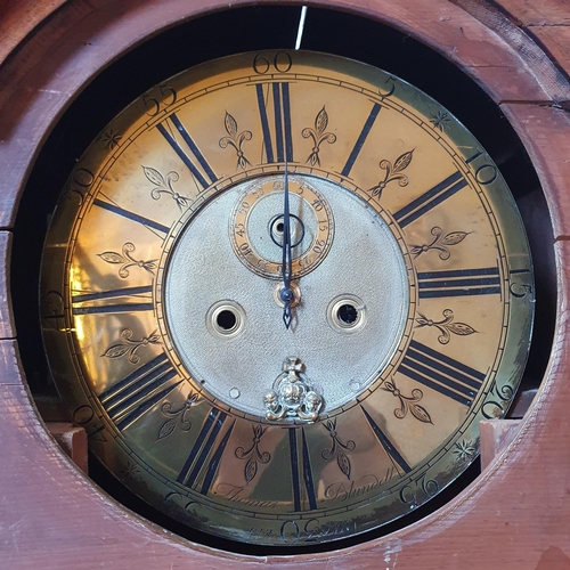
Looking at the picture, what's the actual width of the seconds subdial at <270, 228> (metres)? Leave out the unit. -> 0.064
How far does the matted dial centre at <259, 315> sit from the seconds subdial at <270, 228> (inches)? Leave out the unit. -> 2.1
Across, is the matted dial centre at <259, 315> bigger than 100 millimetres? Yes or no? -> yes
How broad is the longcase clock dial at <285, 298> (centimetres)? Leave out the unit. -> 30.5
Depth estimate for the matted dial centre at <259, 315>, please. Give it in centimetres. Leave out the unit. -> 54.6
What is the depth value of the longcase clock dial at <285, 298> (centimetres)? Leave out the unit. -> 54.0
